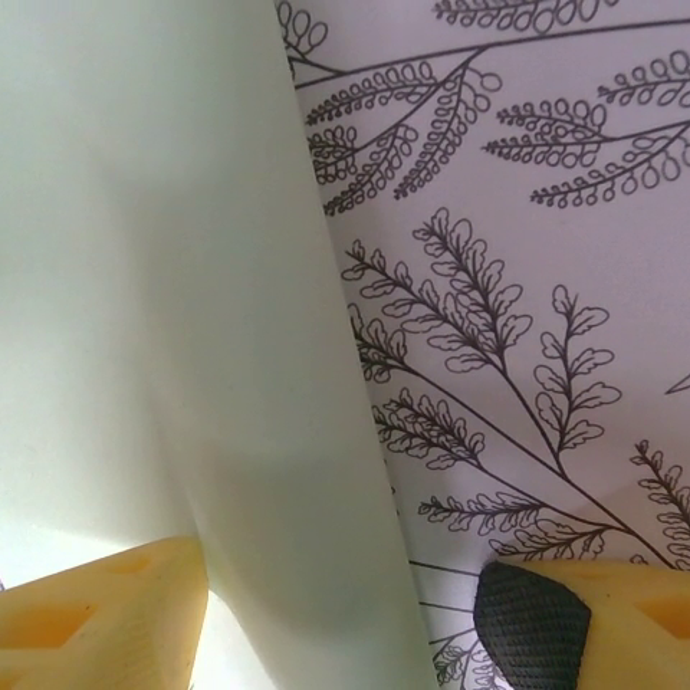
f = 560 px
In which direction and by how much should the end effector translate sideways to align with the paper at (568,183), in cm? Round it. right 2 cm
